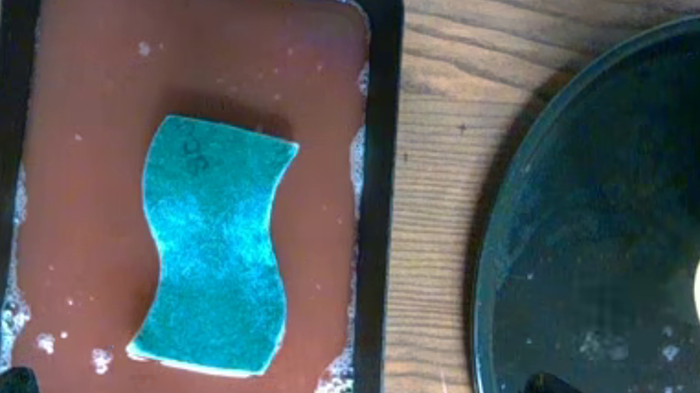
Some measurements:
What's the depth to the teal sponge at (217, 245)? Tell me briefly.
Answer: 28.3 cm.
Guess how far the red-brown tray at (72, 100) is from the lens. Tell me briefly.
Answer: Looks like 28.3 cm.
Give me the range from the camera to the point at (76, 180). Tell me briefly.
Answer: Somewhere near 28.2 cm.
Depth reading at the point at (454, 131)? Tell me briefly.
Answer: Maybe 34.6 cm.
